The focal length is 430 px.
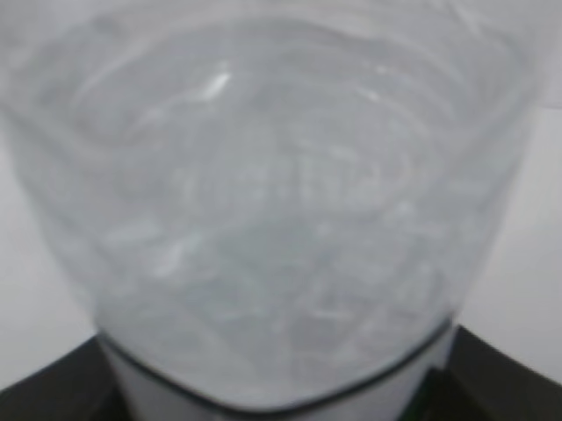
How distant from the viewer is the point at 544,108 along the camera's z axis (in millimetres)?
331

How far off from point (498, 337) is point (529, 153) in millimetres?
162

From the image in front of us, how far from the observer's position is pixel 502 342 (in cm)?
19.6

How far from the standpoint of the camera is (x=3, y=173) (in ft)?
0.986

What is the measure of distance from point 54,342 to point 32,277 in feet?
0.161

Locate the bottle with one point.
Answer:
(273, 210)

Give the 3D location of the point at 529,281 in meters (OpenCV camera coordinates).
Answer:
(0.126, 0.044, 0.222)

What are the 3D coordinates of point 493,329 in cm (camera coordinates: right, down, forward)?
(9.7, 6.2, 20.1)

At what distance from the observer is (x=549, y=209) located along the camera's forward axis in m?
0.263

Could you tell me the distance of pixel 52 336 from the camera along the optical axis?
0.671 feet

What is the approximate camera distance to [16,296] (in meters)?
0.224

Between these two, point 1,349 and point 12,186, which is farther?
point 12,186

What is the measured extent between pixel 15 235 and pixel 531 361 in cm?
28.2

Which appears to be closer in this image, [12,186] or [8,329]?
[8,329]

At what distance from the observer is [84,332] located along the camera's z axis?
8.08 inches

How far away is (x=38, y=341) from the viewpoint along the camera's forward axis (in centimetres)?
20.3
